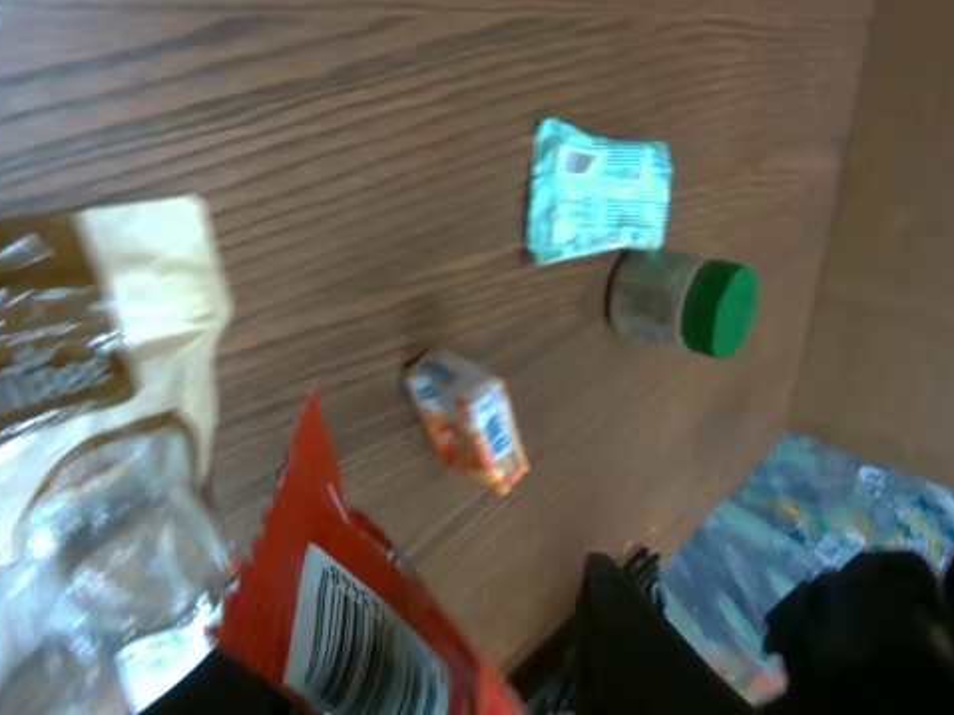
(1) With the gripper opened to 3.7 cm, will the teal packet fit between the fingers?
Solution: Nope.
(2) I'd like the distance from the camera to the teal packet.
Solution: 39.5 cm.
